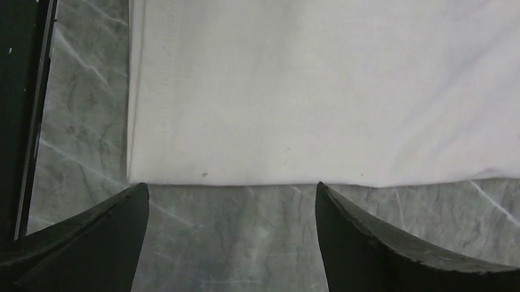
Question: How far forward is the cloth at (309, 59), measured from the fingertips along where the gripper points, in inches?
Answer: ~3.4 in.

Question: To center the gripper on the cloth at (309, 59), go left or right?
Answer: Right.

